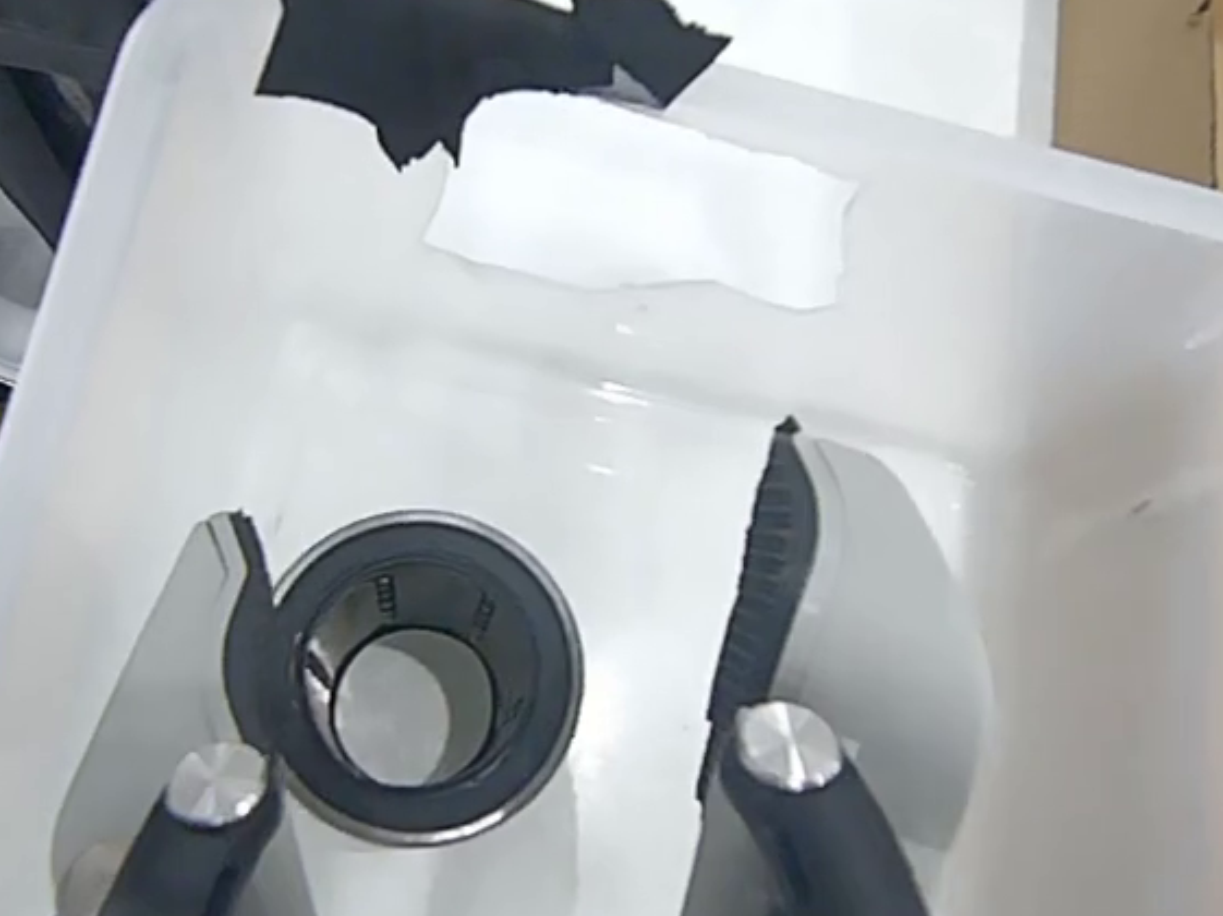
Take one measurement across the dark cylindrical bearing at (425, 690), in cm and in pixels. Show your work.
Actual size ≈ 5.0 cm
Opposite edges: (425, 515), (425, 842)
Apparent size = 842 − 515 = 327 px
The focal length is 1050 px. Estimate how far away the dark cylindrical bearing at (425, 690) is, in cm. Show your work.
Depth = focal length × actual size ÷ apparent size = 1050 × 5.0 ÷ 327 = 16.1 cm
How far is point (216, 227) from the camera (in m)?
0.200
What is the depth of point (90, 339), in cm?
14.0
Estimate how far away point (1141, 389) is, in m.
0.200
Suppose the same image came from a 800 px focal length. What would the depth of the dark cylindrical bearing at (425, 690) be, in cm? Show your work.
Depth = focal length × actual size ÷ apparent size = 800 × 5.0 ÷ 327 = 12.2 cm
